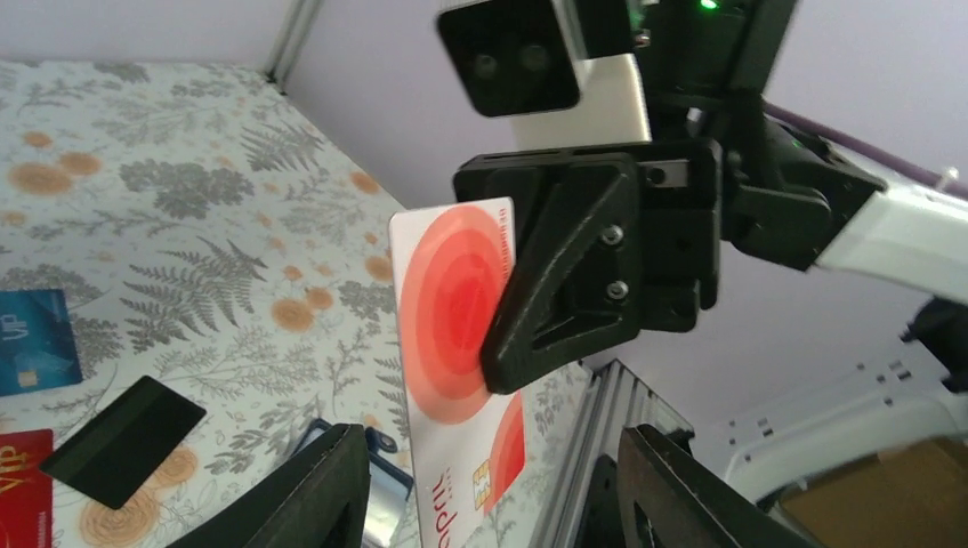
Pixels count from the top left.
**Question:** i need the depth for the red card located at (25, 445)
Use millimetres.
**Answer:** About 300 mm

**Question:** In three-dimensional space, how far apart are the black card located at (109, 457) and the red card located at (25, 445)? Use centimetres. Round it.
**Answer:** About 4 cm

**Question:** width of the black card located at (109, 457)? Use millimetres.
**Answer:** About 54 mm

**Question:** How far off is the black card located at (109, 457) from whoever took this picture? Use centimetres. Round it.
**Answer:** About 32 cm

